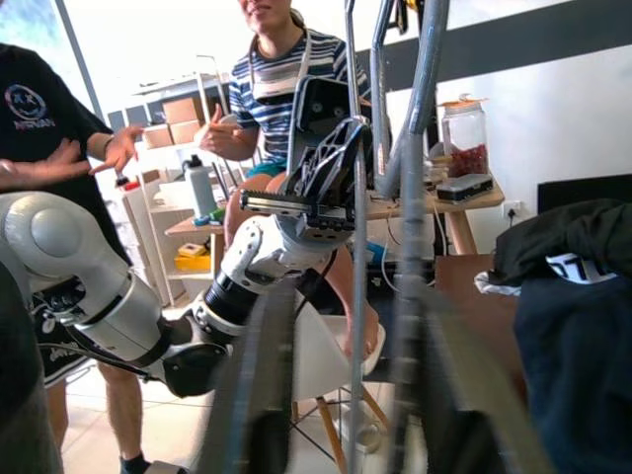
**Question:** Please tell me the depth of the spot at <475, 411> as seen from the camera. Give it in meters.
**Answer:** Depth: 0.063 m.

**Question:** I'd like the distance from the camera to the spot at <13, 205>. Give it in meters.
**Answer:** Looks like 0.282 m.

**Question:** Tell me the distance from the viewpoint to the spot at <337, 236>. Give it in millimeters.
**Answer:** About 287 mm from the camera.

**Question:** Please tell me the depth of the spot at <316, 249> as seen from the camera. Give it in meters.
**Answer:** Looks like 0.307 m.

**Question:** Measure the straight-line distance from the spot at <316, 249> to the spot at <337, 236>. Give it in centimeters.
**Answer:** Around 2.7 cm, point to point.

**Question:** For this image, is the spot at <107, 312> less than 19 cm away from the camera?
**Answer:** No.

